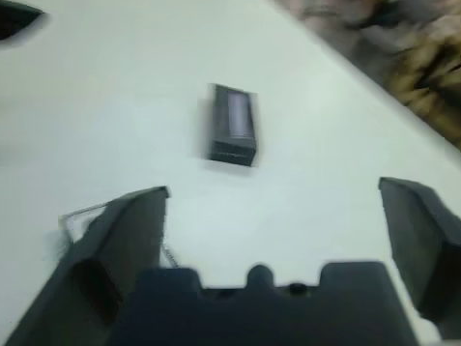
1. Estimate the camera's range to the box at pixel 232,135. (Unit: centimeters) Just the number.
30.3
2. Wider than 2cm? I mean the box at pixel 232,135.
yes
